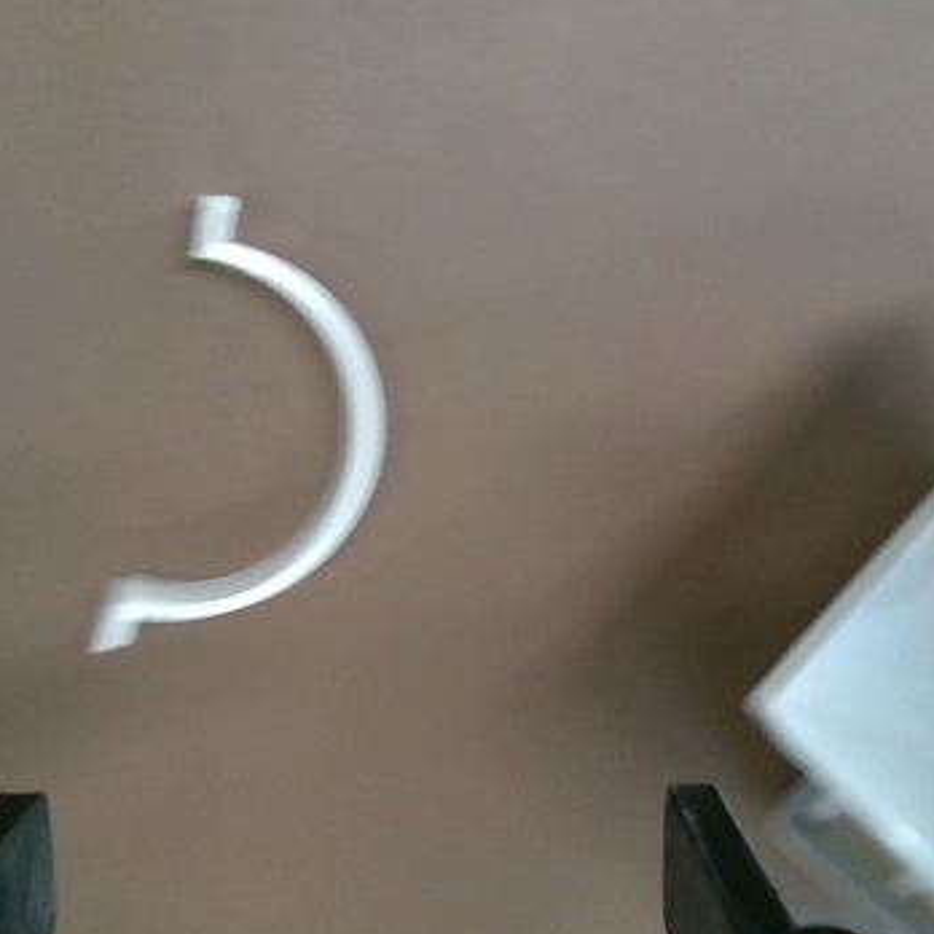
How much farther forward along the tool axis is the curved white strip than the fingertips?
Answer:
10.6 in.
Where does the curved white strip sit laterally compared with the fingertips?
Answer:
Left 4.4 in.
